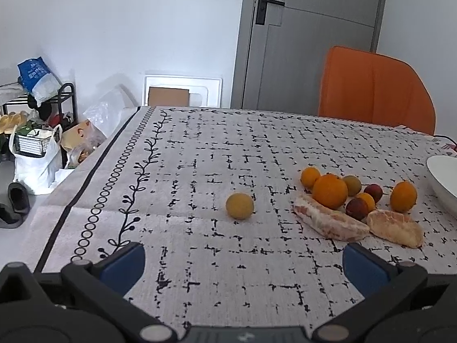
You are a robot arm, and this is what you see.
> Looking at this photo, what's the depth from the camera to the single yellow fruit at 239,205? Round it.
30 cm from the camera.
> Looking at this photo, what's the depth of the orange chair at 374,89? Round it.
92 cm from the camera.
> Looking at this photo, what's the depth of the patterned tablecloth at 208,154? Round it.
42 cm from the camera.
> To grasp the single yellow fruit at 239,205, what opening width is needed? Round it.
My estimate is 3 cm.
